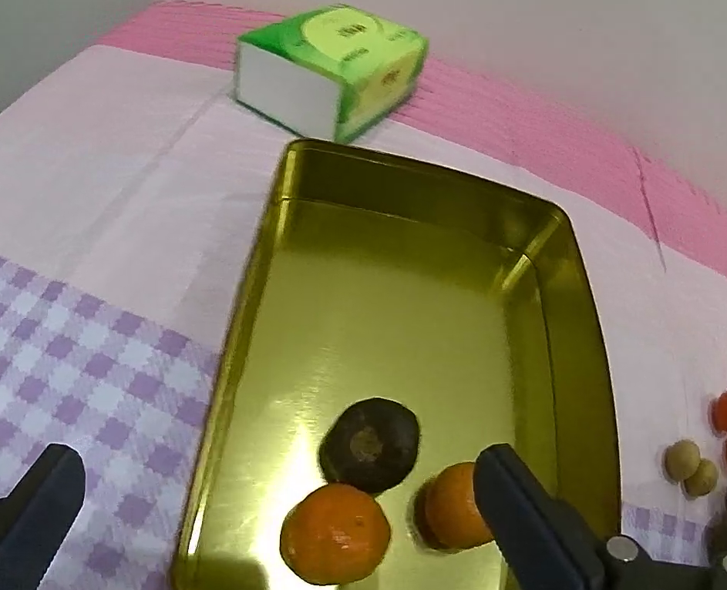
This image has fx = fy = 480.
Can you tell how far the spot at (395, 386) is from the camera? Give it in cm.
23.3 centimeters.

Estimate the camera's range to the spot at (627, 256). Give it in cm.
35.0 centimeters.

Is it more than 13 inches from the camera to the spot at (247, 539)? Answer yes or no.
No.

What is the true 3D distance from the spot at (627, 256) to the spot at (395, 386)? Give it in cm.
24.9 centimeters.

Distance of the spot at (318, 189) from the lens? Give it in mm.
280 millimeters.

